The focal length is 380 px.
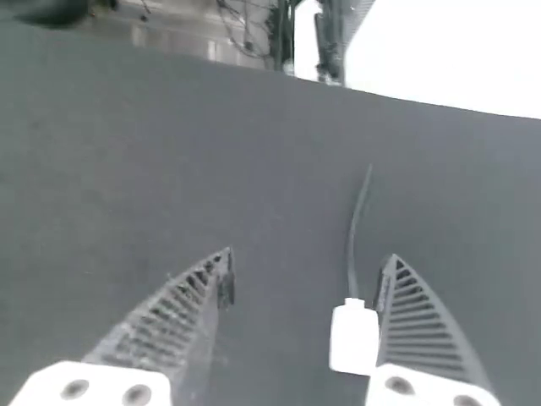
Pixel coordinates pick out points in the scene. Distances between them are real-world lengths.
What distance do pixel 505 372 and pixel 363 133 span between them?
24.4cm

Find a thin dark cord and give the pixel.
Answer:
[358, 211]

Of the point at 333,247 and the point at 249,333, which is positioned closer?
the point at 249,333

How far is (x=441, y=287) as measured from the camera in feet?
1.116

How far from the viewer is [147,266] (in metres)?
0.294

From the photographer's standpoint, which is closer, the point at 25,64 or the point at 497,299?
the point at 25,64

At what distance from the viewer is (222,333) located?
28.7 cm

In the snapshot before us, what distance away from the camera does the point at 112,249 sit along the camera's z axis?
11.53 inches

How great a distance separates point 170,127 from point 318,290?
0.183m

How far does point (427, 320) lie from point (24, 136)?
1.037 feet

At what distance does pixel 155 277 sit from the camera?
0.293 m

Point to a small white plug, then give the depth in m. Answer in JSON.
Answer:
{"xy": [353, 337], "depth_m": 0.298}

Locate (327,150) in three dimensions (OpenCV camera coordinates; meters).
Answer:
(0.057, -0.043, 0.352)

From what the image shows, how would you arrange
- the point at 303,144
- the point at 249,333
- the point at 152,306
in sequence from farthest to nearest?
the point at 303,144, the point at 249,333, the point at 152,306

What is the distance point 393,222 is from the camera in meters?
0.348

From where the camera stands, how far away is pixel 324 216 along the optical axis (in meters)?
0.331

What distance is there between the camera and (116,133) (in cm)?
31.5

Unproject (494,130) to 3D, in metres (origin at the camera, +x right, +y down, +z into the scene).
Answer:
(0.243, -0.071, 0.408)

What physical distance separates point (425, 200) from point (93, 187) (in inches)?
11.56
